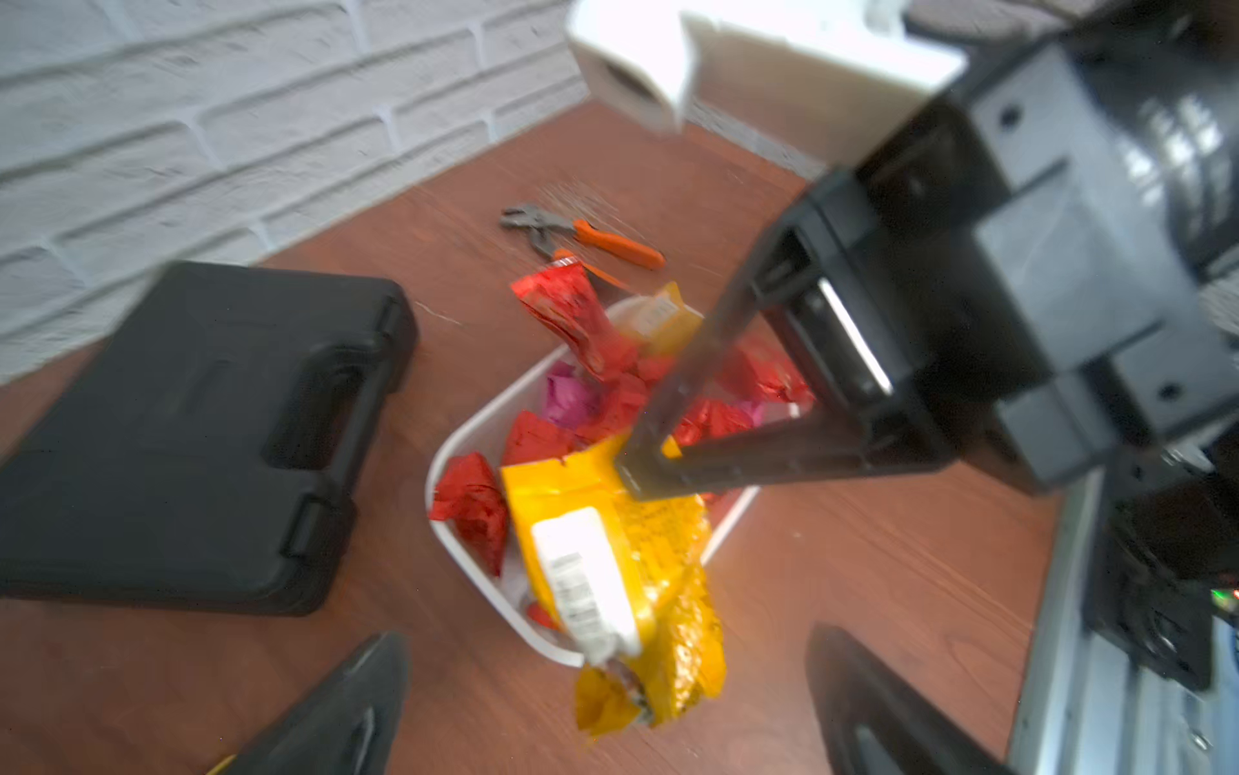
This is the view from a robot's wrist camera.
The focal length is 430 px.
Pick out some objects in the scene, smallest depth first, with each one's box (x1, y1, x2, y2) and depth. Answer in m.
- red candy wrapper: [429, 453, 509, 577]; 0.251 m
- black plastic case: [0, 263, 417, 615]; 0.263 m
- red candy wrapper: [501, 410, 576, 466]; 0.272 m
- purple candy wrapper: [542, 362, 599, 429]; 0.288 m
- orange-handled pliers: [500, 205, 666, 270]; 0.491 m

